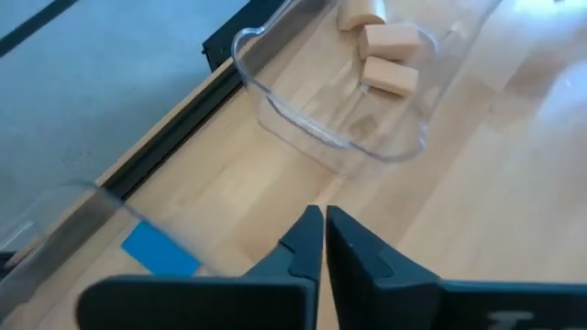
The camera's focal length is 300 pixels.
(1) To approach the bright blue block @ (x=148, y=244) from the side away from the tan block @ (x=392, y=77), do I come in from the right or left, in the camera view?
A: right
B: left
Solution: B
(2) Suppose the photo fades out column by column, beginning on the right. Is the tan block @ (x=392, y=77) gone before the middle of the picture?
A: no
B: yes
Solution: B
